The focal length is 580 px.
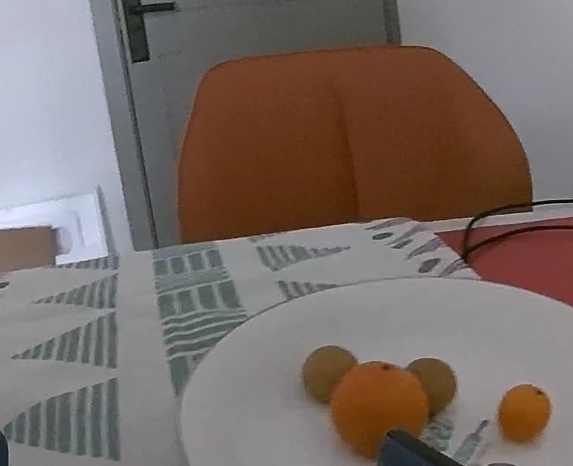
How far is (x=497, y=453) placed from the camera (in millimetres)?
226

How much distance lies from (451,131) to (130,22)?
1112mm

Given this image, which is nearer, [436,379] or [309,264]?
[436,379]

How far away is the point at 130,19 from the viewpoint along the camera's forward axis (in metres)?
1.537

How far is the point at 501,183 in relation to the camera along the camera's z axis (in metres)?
0.739

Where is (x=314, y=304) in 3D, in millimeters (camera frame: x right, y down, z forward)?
(15, 38, 308)

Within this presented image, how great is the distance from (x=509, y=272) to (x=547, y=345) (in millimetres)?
169

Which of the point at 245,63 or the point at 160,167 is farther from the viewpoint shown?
the point at 160,167

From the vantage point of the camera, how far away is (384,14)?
167.6 cm

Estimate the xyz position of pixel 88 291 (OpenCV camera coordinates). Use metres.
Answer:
(-0.153, 0.045, 0.428)

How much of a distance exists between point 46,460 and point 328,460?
0.134 meters

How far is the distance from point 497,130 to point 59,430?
67.6 cm

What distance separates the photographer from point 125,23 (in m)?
1.537

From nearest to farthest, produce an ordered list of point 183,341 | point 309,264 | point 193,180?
point 183,341, point 309,264, point 193,180

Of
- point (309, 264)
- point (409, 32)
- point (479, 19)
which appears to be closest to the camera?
point (309, 264)

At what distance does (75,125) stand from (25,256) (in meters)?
0.422

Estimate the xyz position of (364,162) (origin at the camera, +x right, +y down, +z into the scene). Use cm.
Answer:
(10.9, -9.8, 79.2)

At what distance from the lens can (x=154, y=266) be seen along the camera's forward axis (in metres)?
0.471

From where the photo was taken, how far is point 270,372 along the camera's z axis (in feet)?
0.894

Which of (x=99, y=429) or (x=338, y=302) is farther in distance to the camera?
(x=338, y=302)

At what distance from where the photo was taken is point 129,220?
170.6 cm

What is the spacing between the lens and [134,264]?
482 mm

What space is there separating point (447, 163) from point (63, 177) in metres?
1.240
